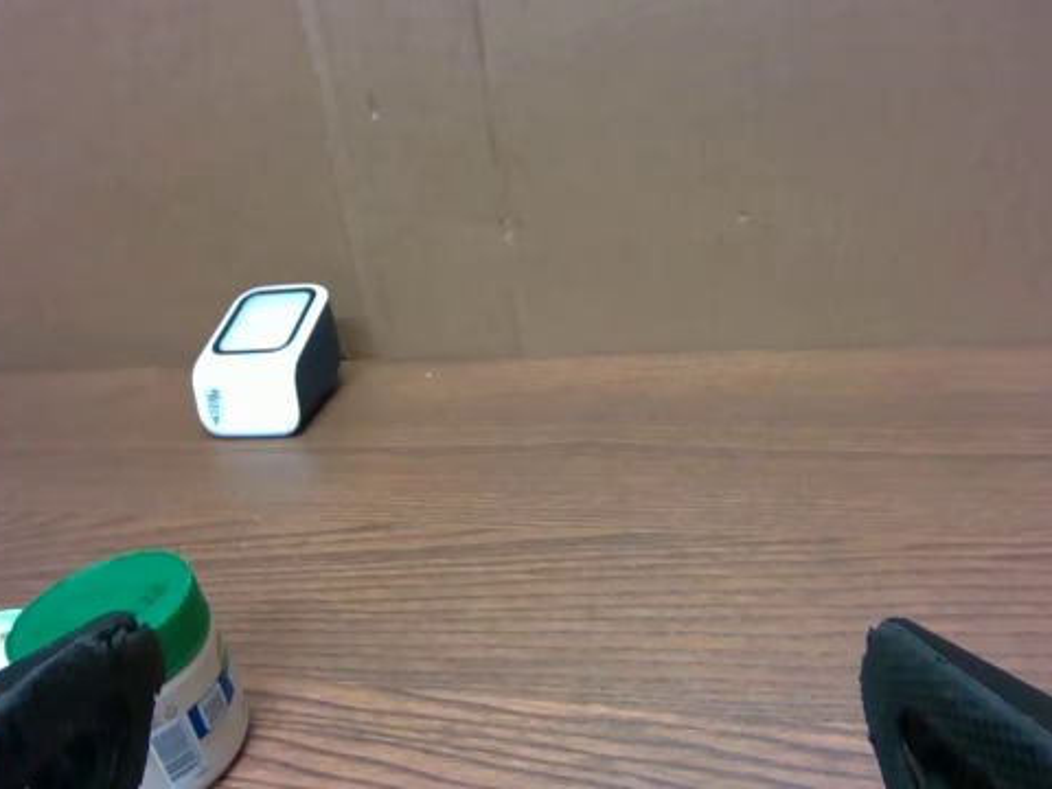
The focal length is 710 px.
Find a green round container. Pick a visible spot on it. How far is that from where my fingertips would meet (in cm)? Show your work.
Where the fingertips would meet: at (522, 652), depth: about 9.5 cm
Green round container: at (143, 581), depth: about 27.7 cm
Forward = object depth - fingertip depth = 27.7 - 9.5 = 18.2 cm
Right of the fingertips: about -14.9 cm
Down from the fingertips: about 4.0 cm
Total distance = sqrt(forward^2 + right^2 + down^2) = sqrt(18.2^2 + (-14.9)^2 + 4.0^2) = 23.9 cm
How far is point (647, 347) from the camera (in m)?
0.630
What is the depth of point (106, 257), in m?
0.718
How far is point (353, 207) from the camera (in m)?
0.631
